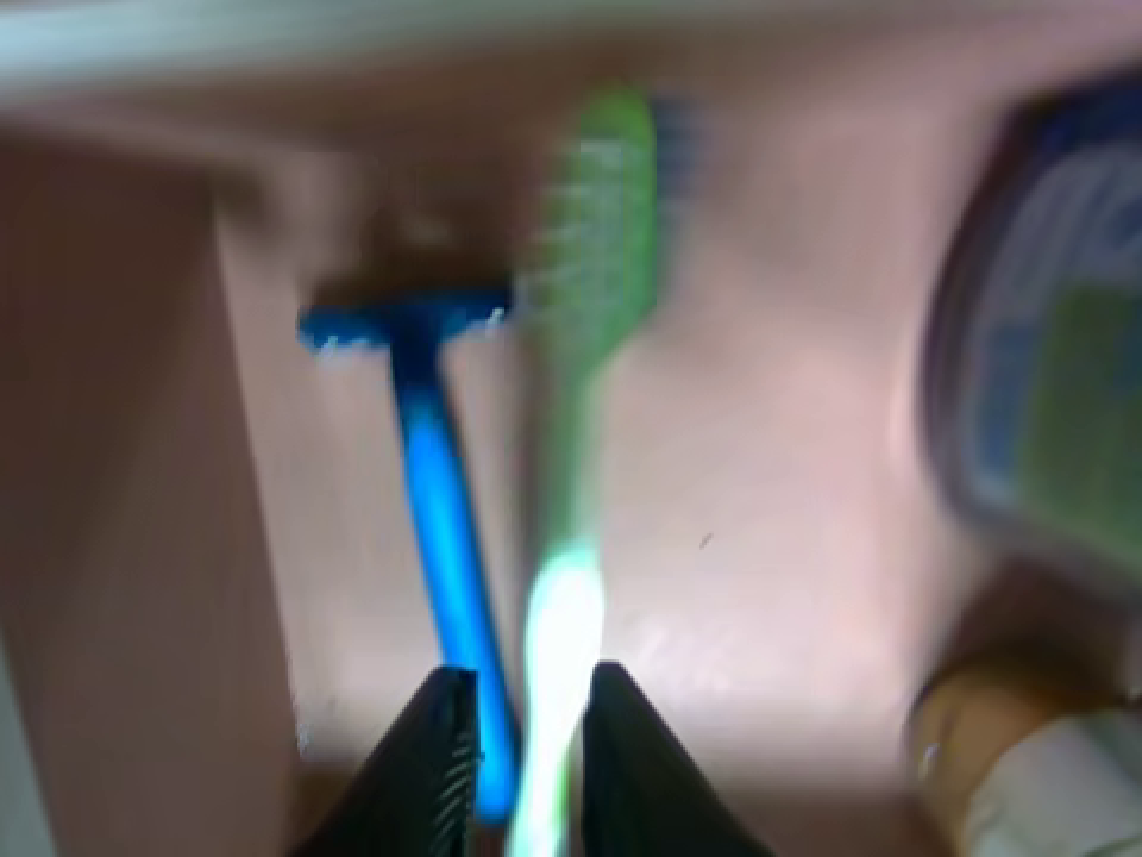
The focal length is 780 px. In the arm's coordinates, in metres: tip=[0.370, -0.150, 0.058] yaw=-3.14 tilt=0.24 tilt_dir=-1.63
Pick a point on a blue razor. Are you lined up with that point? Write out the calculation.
Blue razor: pixel (412, 324)
Spot straight below the gripper: (499, 524)
Offset right in the image: about -0.017 m
Offset up in the image: about 0.041 m
Image right, in the arm's axes = (cos(yaw), sin(yaw)) = (cos(-3.14), sin(-3.14)) = (-1.000, -0.002)
Image up, in the arm's axes = (-sin(yaw), cos(yaw)) = (0.002, -1.000)
Move = offset right * image right + offset up * image up = -0.017 * (-1.000, -0.002) + 0.041 * (0.002, -1.000) = (0.017, -0.041) m
Goal = tip + move = (0.370, -0.150) + (0.017, -0.041) = (0.387, -0.191) m
Length of the move = sqrt(0.017^2 + (-0.041)^2) = 0.044 m
Lined up (within 0.02 m)? 0.044 >= 0.02, so no
